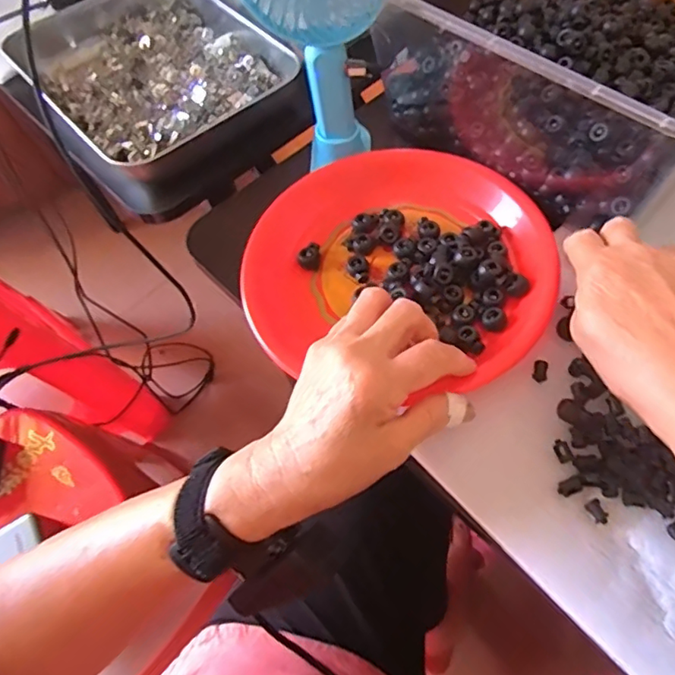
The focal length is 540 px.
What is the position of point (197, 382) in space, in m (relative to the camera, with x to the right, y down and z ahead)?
(-0.288, 0.087, 1.200)

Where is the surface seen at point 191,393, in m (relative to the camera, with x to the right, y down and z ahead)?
(-0.297, 0.110, 1.195)

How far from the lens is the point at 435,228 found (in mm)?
419

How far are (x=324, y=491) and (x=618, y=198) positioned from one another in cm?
29.1

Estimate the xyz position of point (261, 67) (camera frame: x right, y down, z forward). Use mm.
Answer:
(-76, -276, 538)

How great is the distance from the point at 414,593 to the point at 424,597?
0.54 inches

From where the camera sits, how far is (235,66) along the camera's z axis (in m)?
0.538

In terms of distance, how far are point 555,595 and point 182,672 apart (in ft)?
1.074

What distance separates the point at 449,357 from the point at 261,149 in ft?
1.028

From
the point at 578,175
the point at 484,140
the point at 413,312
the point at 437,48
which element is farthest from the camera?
the point at 437,48

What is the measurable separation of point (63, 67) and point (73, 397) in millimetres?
554

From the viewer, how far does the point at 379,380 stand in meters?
0.285

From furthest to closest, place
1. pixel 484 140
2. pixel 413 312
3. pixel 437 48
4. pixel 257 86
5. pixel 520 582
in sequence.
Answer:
pixel 520 582
pixel 257 86
pixel 437 48
pixel 484 140
pixel 413 312

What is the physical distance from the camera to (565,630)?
0.895m

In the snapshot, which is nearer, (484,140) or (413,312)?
(413,312)

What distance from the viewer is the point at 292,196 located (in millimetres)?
450

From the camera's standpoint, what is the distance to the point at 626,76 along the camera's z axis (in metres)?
0.377

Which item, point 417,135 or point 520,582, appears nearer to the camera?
point 417,135

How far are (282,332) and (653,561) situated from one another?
281 millimetres

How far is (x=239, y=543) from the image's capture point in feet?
1.043

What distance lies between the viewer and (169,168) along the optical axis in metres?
0.475

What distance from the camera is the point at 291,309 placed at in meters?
0.421

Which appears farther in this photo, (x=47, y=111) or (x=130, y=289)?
(x=130, y=289)
